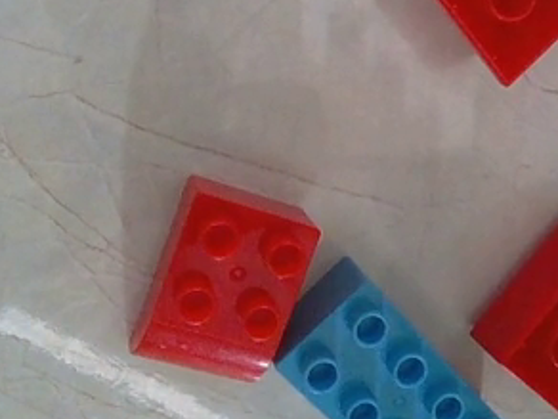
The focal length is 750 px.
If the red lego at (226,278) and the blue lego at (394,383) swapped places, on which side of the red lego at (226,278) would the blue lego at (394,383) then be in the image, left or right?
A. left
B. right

A

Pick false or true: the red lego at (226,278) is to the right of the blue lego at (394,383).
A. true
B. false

B

